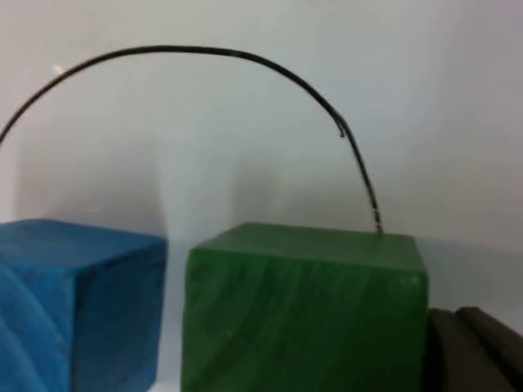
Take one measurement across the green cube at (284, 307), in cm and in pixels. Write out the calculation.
Real span: about 4.9 cm
Opposite edges: (185, 307), (427, 307)
Span in pixels = 427 - 185 = 242 px
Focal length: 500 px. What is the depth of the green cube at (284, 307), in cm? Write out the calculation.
Depth = focal length * real span / span in pixels = 500 * 4.9 / 242 = 10.1 cm
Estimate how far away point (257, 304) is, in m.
0.10
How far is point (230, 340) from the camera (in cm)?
10.3
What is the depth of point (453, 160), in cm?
13.9
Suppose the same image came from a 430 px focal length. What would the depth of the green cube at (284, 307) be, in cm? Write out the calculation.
Depth = focal length * real span / span in pixels = 430 * 4.9 / 242 = 8.7 cm
